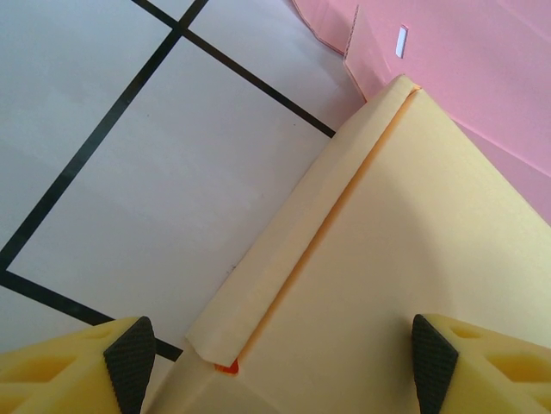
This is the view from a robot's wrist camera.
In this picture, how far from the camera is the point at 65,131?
That's 10.3 centimeters.
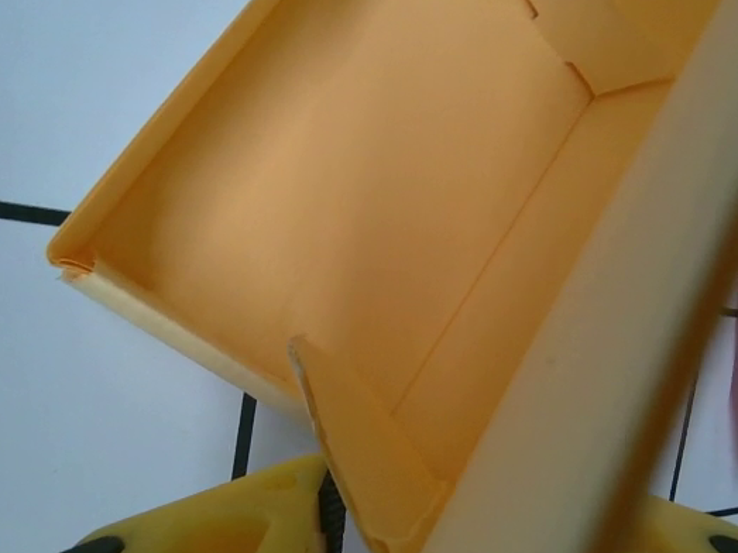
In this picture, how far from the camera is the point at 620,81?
That's 17.1 centimeters.
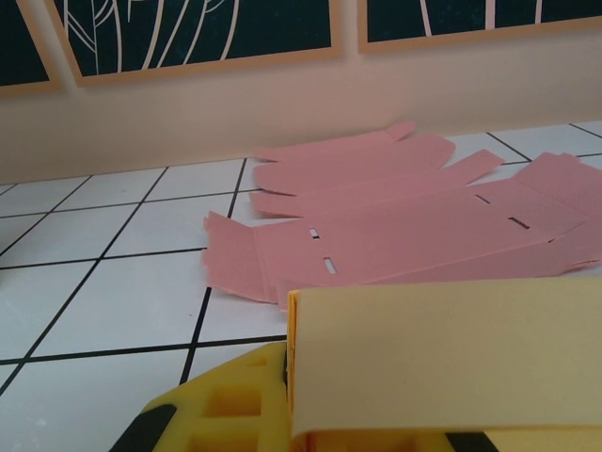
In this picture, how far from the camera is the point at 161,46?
That's 43.7 centimeters.
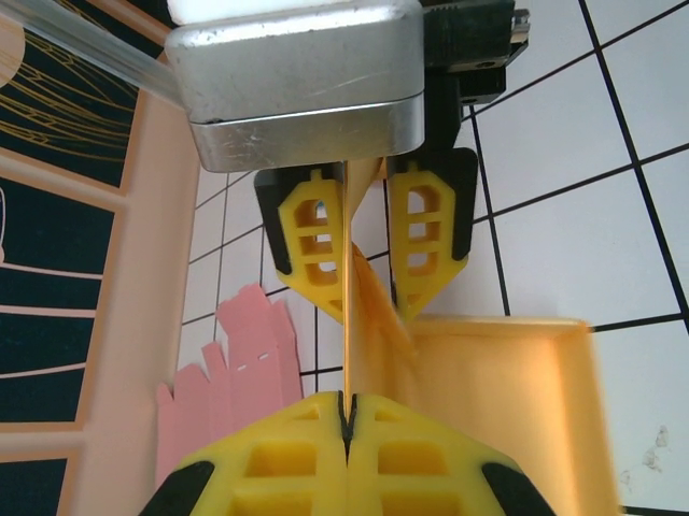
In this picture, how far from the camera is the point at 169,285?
That's 69.2 centimeters.
